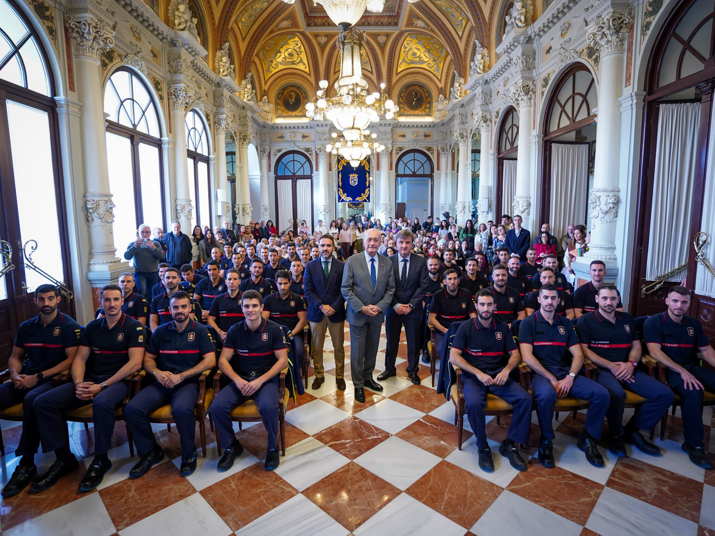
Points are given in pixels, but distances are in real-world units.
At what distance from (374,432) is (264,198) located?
15.1 m

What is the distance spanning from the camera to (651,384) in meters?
2.94

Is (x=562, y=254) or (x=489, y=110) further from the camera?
(x=489, y=110)

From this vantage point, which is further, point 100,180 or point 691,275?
point 100,180

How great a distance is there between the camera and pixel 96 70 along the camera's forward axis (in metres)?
5.75

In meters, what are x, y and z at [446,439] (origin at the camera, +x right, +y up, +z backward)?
(0.70, -1.36, -3.16)

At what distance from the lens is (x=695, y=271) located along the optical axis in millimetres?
4369

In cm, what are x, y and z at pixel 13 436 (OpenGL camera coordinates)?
(-283, -139, -334)

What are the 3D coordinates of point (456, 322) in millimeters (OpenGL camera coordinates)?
(891, -492, -3601)

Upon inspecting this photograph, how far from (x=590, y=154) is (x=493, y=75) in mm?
3159

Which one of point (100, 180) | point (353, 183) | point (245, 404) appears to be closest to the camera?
point (245, 404)

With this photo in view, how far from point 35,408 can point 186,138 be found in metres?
8.00

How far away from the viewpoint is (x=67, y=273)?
18.4 ft

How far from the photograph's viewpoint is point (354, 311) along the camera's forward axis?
389 cm

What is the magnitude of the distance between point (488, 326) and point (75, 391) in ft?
10.2

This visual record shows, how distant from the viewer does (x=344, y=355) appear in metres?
4.33

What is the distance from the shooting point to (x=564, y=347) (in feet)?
10.2

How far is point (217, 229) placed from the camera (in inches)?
374

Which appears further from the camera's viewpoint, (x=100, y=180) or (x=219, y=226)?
(x=219, y=226)

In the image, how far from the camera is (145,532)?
2302mm

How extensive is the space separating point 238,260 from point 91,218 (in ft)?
7.72

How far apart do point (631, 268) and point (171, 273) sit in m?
5.89

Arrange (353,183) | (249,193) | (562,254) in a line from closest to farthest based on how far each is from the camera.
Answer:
(562,254) → (249,193) → (353,183)
